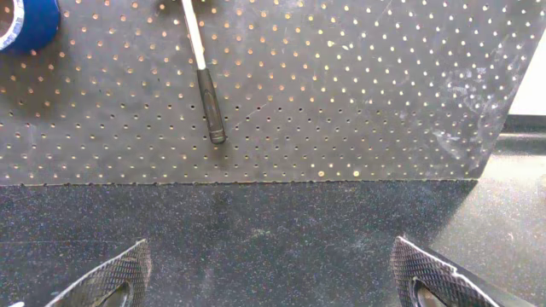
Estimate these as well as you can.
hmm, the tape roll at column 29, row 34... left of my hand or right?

left

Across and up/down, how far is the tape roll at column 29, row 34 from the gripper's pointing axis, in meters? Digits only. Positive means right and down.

-0.214, -0.053

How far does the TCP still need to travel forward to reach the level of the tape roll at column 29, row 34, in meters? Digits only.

0.185

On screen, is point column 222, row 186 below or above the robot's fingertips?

above

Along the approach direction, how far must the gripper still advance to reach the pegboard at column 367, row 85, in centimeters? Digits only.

26.9

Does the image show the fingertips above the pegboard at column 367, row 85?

no

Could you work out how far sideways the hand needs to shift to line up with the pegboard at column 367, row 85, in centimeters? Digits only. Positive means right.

+11.1

